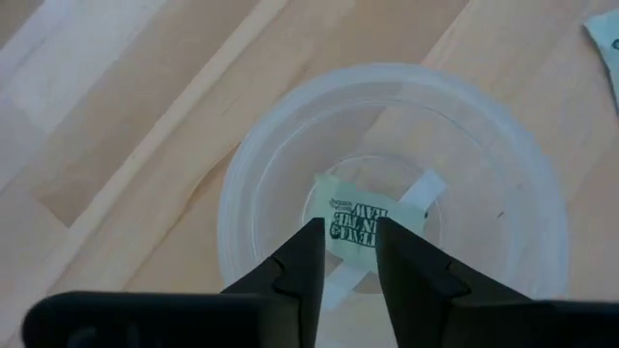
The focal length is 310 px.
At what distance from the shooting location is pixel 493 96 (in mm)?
154

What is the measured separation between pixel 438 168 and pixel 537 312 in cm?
12.2

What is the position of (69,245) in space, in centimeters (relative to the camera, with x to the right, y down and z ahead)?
(-12.9, 3.6, 16.4)

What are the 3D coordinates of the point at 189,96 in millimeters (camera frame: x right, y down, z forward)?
(-67, -44, 171)

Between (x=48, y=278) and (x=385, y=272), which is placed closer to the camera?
(x=385, y=272)

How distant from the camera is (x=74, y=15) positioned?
0.187 meters

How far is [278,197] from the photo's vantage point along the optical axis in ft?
0.499

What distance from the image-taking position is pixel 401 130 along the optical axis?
0.156 meters

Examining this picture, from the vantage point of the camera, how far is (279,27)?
172mm

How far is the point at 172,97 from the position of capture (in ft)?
0.563

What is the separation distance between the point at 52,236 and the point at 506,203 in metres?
0.232

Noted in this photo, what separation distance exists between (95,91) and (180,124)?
0.057 m

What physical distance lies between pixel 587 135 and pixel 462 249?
0.081 m

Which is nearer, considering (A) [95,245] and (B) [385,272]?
(B) [385,272]

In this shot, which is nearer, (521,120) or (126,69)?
(521,120)

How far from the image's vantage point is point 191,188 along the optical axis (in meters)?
0.162

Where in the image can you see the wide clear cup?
[388,184]

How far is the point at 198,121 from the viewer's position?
0.550 ft
